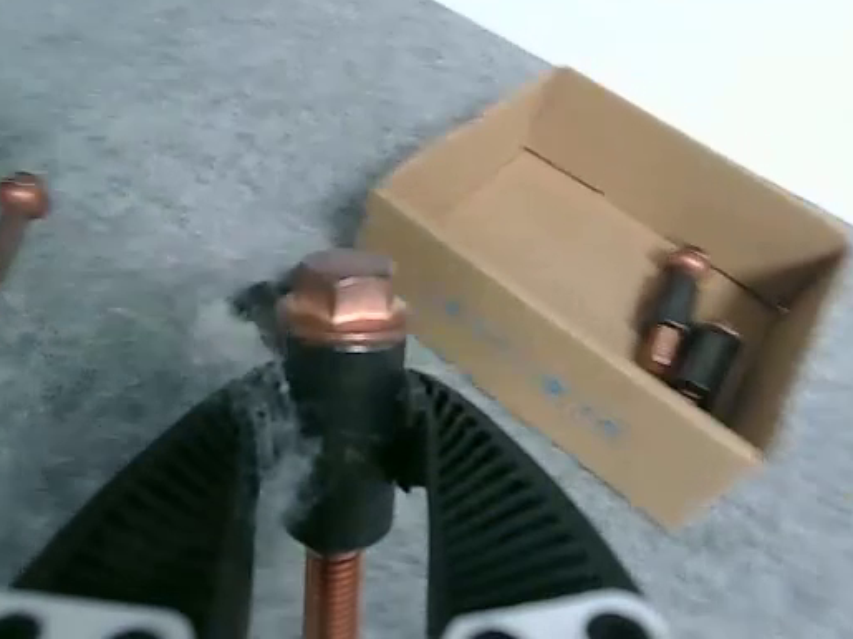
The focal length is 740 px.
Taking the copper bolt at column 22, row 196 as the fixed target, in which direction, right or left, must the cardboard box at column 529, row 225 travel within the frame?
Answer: left
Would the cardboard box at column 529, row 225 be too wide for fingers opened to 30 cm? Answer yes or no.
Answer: no
